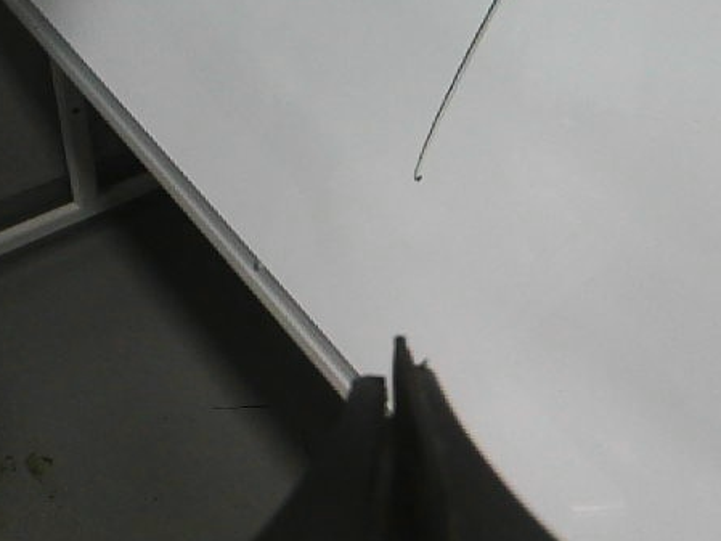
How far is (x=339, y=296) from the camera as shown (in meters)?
0.463

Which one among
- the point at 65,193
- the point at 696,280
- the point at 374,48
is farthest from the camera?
the point at 65,193

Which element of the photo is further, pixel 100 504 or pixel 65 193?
pixel 65 193

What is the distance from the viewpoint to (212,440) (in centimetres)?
117.8

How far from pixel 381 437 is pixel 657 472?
30.6 centimetres

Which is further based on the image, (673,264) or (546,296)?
(546,296)

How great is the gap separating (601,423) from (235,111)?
29.0cm

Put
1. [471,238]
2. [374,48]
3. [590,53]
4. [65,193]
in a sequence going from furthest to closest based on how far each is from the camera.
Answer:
[65,193], [374,48], [471,238], [590,53]

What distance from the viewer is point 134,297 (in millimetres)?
1293

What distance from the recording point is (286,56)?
478 mm

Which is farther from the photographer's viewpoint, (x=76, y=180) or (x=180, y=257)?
(x=180, y=257)

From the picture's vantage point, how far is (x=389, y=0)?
434mm

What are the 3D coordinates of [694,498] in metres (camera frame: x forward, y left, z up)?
(0.352, -0.146, -0.099)

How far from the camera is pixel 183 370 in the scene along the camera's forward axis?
1.236m

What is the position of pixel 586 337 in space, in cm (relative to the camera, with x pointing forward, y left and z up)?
(37.6, -10.8, -3.2)

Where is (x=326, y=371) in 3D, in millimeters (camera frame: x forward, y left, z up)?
(466, 19, -59)

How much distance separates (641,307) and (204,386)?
952mm

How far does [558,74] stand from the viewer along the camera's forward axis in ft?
1.241

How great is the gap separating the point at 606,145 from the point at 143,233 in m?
1.110

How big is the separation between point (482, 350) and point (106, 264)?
3.382ft

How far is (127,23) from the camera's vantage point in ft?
1.830

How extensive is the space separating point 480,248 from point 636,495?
0.136m

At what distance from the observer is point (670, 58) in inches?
13.59
